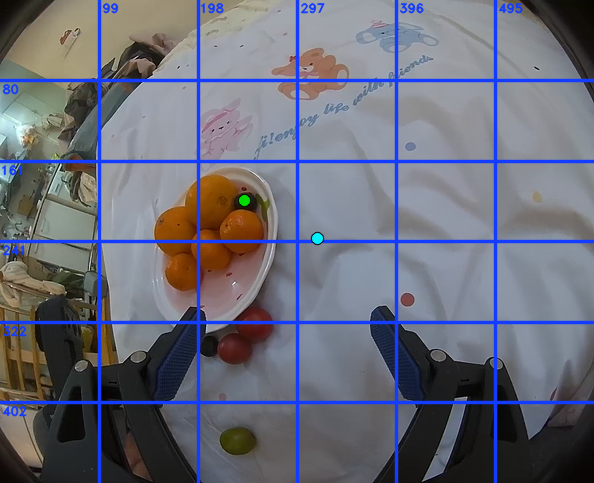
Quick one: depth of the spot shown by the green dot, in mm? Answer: 233mm
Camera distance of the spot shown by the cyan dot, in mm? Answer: 197mm
